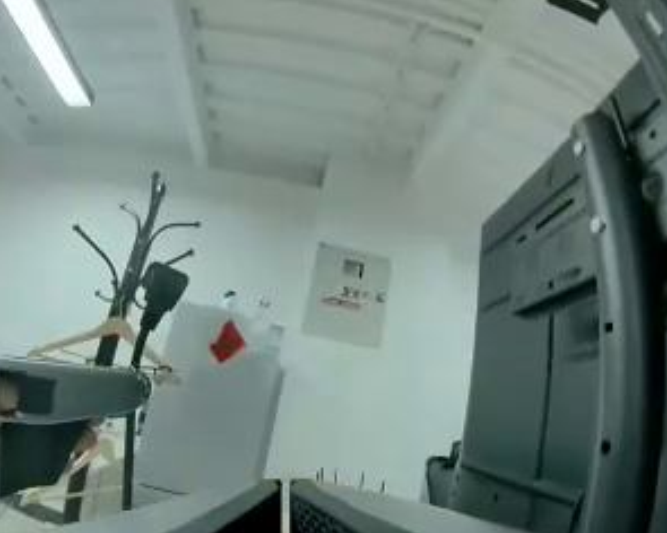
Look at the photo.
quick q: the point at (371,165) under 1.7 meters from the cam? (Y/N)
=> N
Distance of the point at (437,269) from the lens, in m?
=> about 2.3 meters
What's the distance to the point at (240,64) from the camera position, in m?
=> about 1.9 meters
